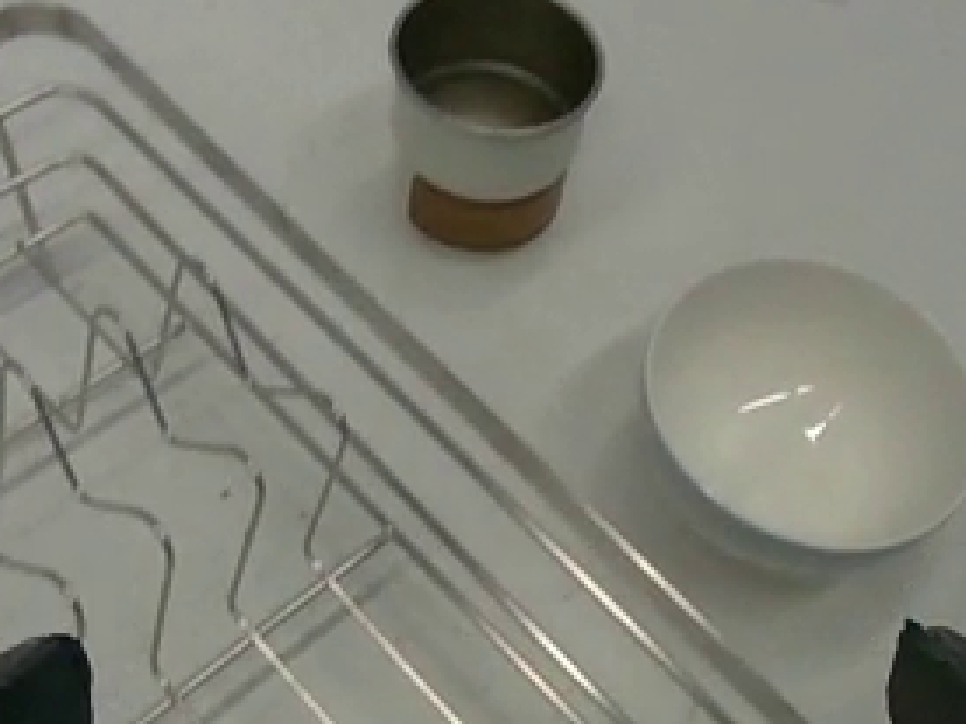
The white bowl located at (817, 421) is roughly 109 millimetres across.
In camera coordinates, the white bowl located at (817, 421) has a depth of 532 millimetres.
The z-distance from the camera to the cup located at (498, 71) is 537 millimetres.
